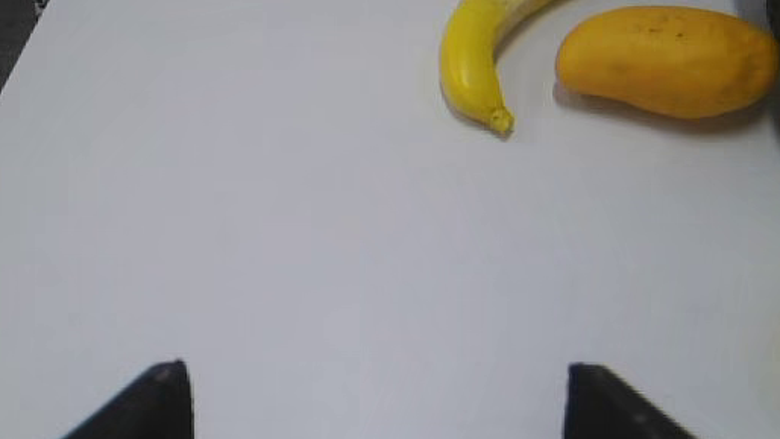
Q: I need to line up with the smooth orange-yellow mango. How far sideways?
A: 6.6 inches to the right.
Q: Question for the scene: gripper goes 21 inches ahead in its facing direction — is the smooth orange-yellow mango still beyond it?
A: No.
Q: Based on the wrist camera, what up or down move of the end effector aligns it with the smooth orange-yellow mango?
A: 0.2 inches up.
